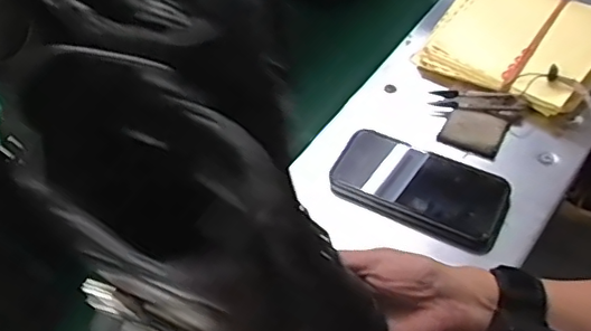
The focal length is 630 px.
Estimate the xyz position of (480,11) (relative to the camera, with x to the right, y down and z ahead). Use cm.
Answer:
(22.6, -18.8, 77.2)

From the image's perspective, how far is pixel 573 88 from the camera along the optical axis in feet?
2.187

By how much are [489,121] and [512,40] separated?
138 mm

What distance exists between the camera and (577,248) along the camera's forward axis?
142.4cm

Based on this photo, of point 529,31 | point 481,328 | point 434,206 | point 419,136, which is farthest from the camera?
point 529,31

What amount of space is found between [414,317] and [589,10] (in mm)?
513

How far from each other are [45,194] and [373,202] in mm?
462

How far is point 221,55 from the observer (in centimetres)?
24.8

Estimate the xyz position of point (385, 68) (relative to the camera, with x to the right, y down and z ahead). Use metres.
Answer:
(0.107, -0.115, 0.749)

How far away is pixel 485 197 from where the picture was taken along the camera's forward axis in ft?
2.005

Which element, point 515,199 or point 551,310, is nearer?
point 551,310

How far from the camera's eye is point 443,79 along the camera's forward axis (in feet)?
2.370

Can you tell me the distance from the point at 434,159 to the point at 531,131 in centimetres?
13.1

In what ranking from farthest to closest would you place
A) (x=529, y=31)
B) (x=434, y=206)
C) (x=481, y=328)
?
(x=529, y=31)
(x=434, y=206)
(x=481, y=328)

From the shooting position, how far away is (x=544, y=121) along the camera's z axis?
687 millimetres

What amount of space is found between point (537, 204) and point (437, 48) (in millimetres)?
215

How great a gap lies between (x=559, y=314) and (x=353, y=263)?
0.152 m

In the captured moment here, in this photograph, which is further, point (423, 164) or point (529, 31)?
point (529, 31)

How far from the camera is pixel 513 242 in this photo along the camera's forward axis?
1.944 feet

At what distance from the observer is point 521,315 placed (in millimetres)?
438

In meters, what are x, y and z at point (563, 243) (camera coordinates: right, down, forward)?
(0.605, 0.175, 1.425)

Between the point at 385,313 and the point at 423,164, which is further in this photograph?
the point at 423,164

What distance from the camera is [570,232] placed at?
4.757 ft
